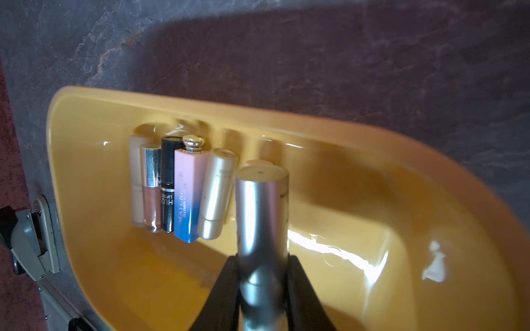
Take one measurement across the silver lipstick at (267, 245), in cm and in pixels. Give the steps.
Real span ≈ 2.1 cm
Edges: (237, 245), (287, 245)
Apparent span = 287 - 237 = 50 px
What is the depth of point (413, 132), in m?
0.095
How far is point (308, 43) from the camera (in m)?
0.109
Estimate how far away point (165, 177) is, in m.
0.150
